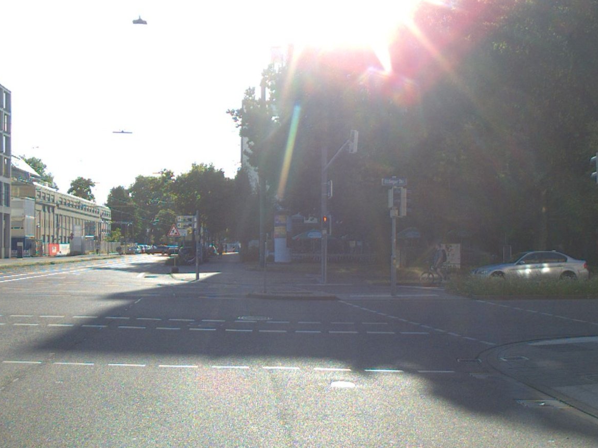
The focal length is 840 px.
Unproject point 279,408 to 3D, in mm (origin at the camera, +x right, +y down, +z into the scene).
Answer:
(-191, 1765, 8351)

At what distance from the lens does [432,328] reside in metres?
17.2

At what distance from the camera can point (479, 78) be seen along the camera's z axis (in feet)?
146

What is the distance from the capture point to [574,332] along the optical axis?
54.7ft

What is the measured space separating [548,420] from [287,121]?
43244 mm

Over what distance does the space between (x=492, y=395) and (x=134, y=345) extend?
6.09m

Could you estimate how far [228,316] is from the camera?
1902 centimetres

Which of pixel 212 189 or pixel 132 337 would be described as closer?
pixel 132 337

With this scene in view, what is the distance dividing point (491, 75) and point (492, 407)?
36599 mm

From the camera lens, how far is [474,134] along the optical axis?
4276 centimetres

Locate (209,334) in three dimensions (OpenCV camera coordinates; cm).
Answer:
(-165, 194, 1539)

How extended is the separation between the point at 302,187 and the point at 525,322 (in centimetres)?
2892

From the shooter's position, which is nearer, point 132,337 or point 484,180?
point 132,337

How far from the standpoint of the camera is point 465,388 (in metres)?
10.1

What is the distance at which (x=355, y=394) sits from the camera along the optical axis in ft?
30.4

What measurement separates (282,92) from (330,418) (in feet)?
143

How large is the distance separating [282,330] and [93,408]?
852 cm

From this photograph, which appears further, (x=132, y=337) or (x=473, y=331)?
(x=473, y=331)

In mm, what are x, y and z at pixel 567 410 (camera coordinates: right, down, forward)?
(2747, 1827, 8691)

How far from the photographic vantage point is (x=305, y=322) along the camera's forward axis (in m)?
17.9

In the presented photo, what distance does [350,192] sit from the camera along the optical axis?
146 feet

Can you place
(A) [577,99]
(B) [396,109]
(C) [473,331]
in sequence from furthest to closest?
(B) [396,109]
(A) [577,99]
(C) [473,331]

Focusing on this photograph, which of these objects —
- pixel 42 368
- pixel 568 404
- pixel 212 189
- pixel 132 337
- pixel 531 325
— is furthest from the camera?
pixel 212 189
